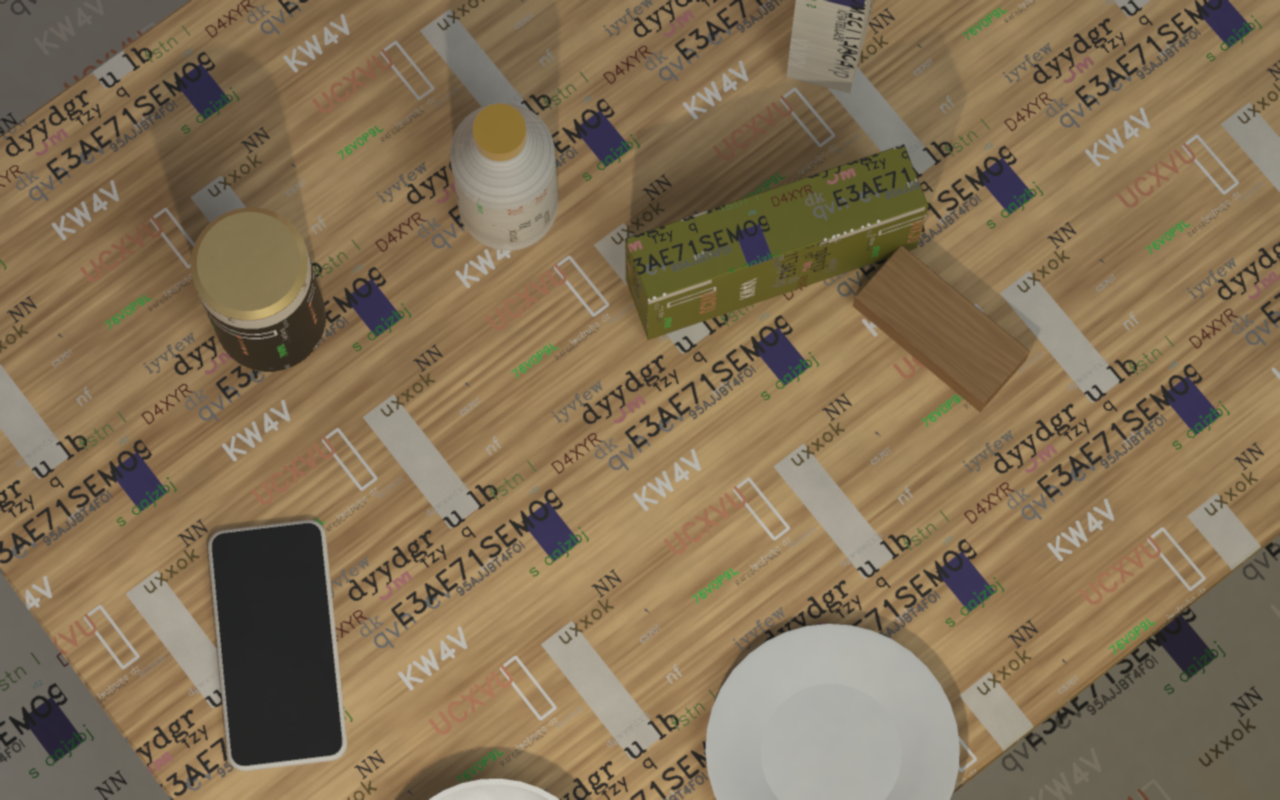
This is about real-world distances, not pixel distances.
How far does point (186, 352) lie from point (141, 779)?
870mm

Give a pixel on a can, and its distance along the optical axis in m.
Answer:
(259, 289), 1.915 m

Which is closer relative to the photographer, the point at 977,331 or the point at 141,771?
the point at 977,331

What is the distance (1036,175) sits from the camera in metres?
2.060

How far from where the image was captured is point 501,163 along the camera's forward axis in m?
1.936

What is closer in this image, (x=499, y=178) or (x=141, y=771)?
(x=499, y=178)

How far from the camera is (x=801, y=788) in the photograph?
6.446 ft

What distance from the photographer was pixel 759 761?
6.456 feet

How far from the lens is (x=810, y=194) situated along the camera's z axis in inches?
77.45

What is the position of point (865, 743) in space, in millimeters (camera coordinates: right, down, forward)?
(130, 197, 1971)

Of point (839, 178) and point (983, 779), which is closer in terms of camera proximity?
point (839, 178)

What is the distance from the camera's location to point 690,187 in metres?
2.058

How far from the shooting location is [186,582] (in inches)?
78.68

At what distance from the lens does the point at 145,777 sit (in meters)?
2.822

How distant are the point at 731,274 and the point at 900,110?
0.184 meters

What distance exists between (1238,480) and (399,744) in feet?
1.687

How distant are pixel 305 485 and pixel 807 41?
0.393 m

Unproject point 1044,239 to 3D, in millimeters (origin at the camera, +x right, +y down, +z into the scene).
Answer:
(242, -96, 2051)

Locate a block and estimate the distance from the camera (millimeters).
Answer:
[940, 328], 2014 millimeters
